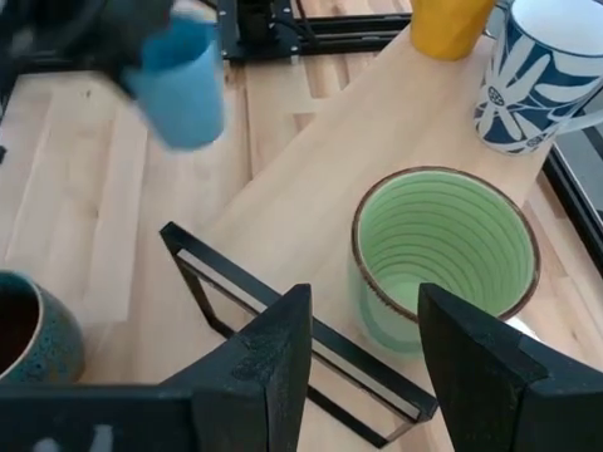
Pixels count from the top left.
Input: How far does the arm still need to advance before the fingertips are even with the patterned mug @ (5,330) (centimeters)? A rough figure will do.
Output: About 21 centimeters
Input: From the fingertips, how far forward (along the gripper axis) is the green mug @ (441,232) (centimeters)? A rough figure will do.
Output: About 13 centimeters
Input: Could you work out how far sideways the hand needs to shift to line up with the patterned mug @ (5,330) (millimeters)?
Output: Left: 304 millimeters
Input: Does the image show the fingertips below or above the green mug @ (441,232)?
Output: Below
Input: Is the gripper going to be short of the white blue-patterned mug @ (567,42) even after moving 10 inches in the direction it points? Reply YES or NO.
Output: NO
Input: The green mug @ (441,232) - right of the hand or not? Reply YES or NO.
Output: YES
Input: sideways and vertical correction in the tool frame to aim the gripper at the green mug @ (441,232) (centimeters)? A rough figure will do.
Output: Right: 5 centimeters, down: 3 centimeters
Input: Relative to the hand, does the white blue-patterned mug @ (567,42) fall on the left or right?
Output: Right
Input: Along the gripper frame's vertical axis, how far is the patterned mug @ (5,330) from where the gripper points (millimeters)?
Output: Down: 160 millimeters
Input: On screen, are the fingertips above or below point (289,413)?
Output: Above
